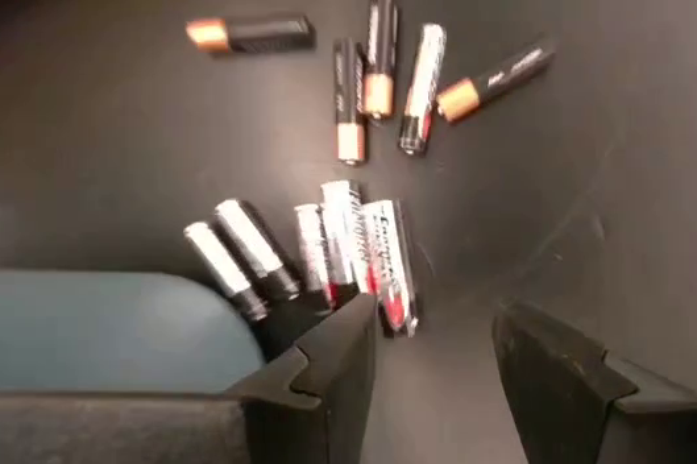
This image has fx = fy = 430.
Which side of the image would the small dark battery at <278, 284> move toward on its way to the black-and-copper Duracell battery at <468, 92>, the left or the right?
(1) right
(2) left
1
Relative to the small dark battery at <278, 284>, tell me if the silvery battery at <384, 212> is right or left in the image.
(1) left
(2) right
2
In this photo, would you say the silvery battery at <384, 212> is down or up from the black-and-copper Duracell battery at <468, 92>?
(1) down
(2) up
1
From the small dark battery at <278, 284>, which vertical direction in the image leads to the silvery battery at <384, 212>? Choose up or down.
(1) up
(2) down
1
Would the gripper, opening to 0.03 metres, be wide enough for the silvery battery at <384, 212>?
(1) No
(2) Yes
2
